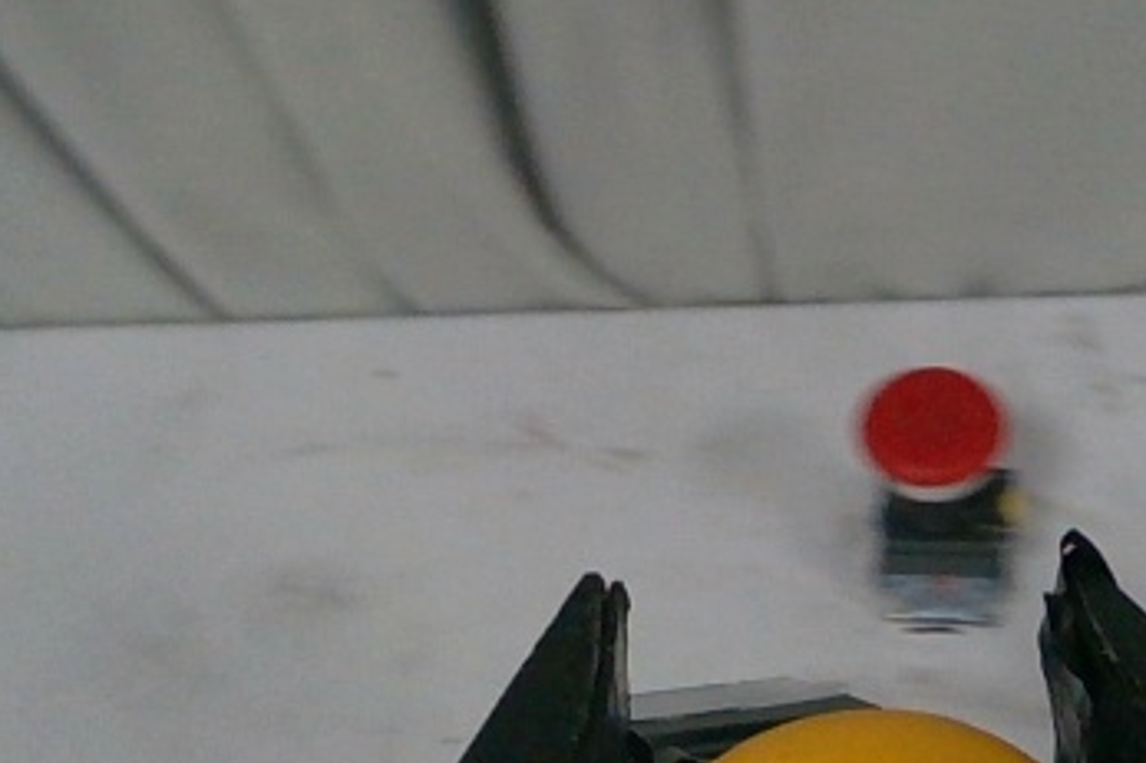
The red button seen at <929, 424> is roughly 0.036 meters across.
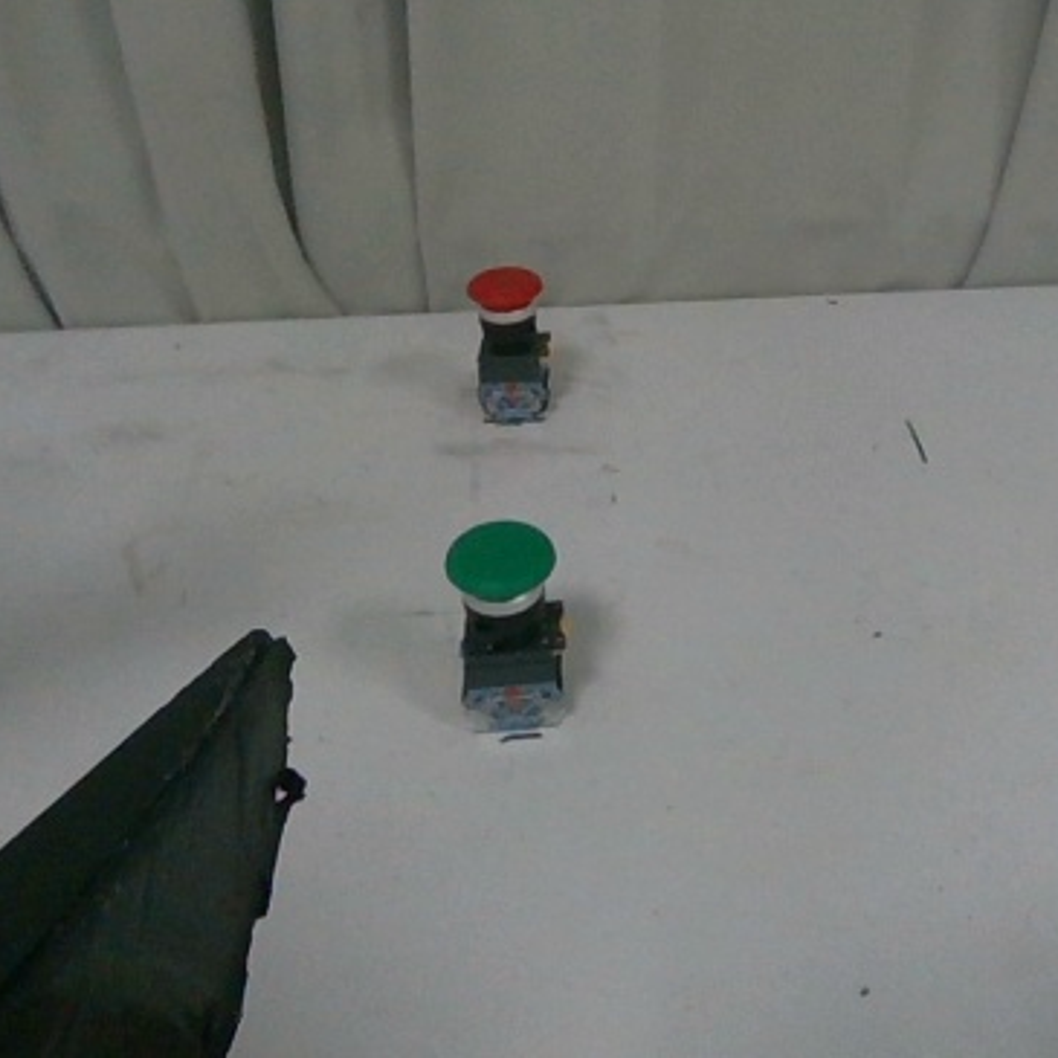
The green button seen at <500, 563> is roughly 0.037 meters across.
